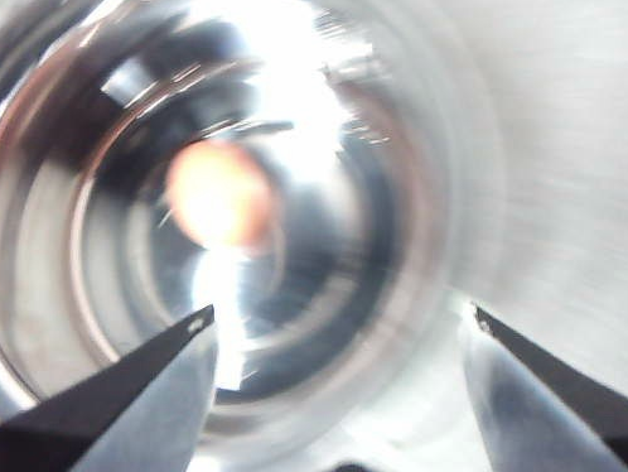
The pot located at <54, 159> has a depth from the camera of 0.29 metres.
From the lens, the egg located at <221, 194> is about 0.28 metres away.
The distance between the lens and pixel <275, 236> is 0.32 metres.
Pixel <133, 202> is farther from the camera than pixel <368, 8> by 0.07 metres.
Between pixel <5, 221> and pixel <281, 181>, the one that comes first in depth is pixel <5, 221>.
The distance separating the pot located at <54, 159> and pixel <281, 181> is roughly 0.12 metres.
